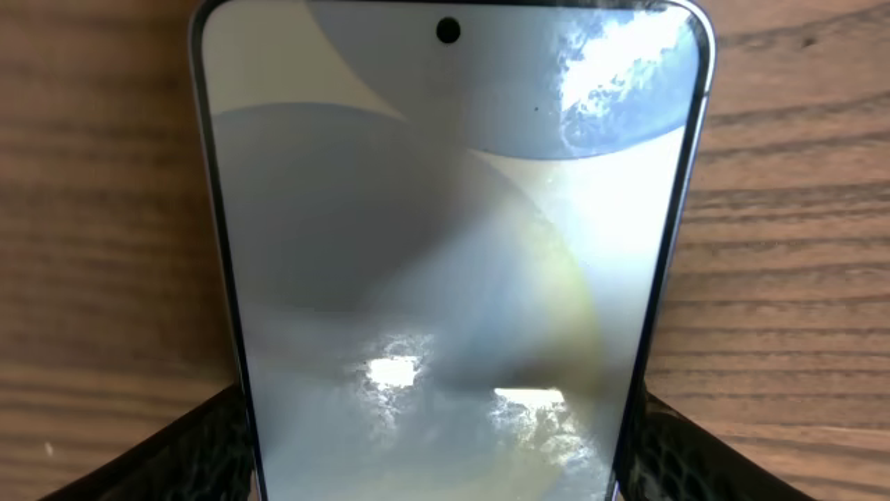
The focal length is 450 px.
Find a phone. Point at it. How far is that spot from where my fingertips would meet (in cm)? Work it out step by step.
Where the fingertips would meet: pixel (441, 411), depth ≈ 9.5 cm
Phone: pixel (449, 141), depth ≈ 6.3 cm
Ahead = object depth − fingertip depth = 6.3 − 9.5 = -3.2 cm
Right of the fingertips ≈ 0.1 cm
Down from the fingertips ≈ -4.9 cm
Straight-line distance = √(ahead² + right² + down²) = √((-3.2)² + 0.1² + (-4.9)²) = 5.9 cm
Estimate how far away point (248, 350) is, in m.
0.077
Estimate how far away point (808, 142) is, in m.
0.077
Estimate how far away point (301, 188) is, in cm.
6.6
